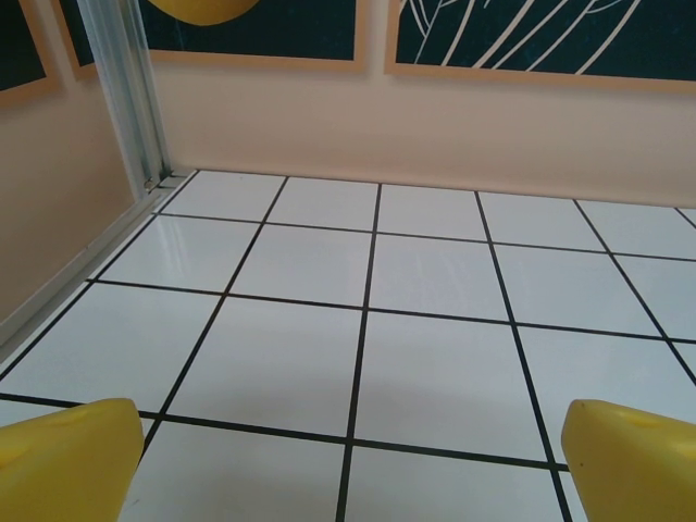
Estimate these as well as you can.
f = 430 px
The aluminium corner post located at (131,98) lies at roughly 45.0 cm from the camera.
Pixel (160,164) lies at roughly 50.1 cm from the camera.
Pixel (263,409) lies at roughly 22.8 cm from the camera.
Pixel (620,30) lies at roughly 38.6 cm from the camera.
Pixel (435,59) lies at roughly 41.9 cm from the camera.
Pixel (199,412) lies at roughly 22.6 cm from the camera.
